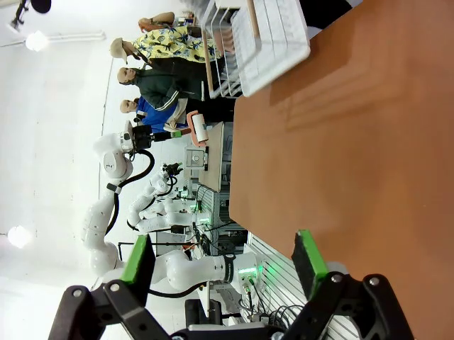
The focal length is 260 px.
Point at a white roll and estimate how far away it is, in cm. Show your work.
Location: (202, 134)
Opposite edges: (196, 115), (203, 141)
Size in pixels = √((203 - 196)² + (141 - 115)²) = 27 px
Physical size ≈ 10.7 cm
Distance from the camera = focal length × physical size / size in pixels = 260 × 10.7 / 27 = 103.0 cm
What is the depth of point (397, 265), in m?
0.340
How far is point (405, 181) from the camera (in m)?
0.345
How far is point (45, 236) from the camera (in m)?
2.929
